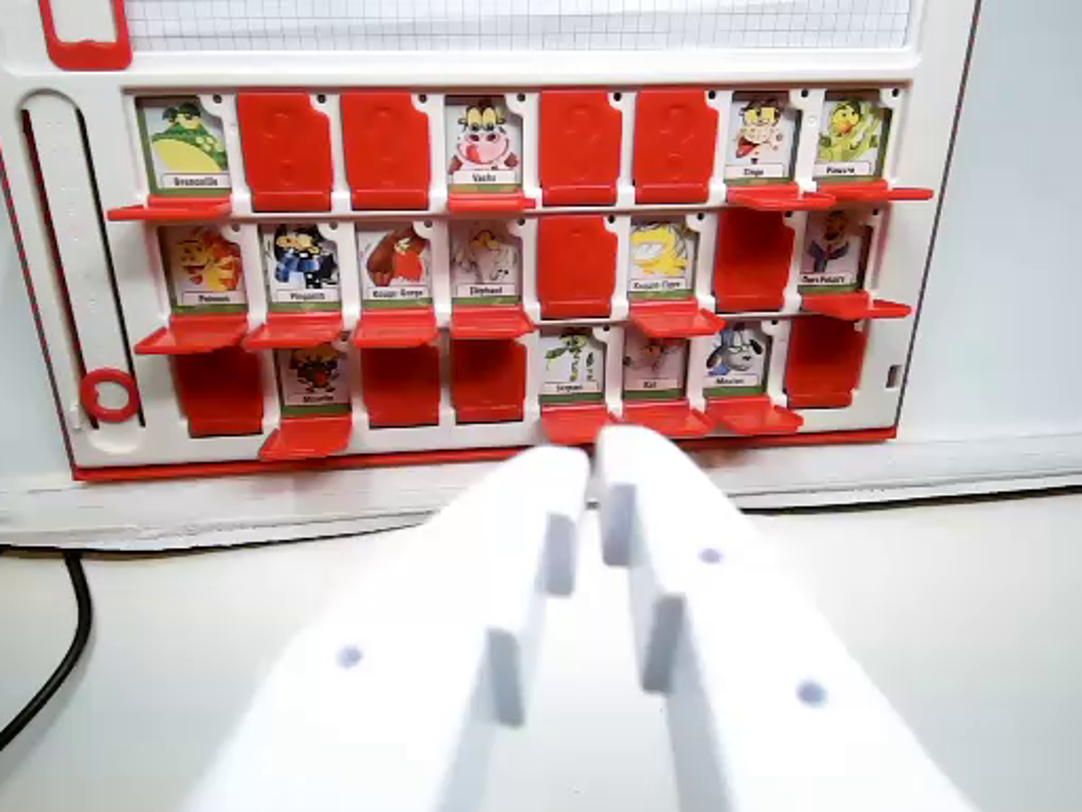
The span of the card at pixel (182, 136) from edge to edge is 2.5 centimeters.
The z-distance from the camera to the card at pixel (182, 136) is 23.0 centimeters.
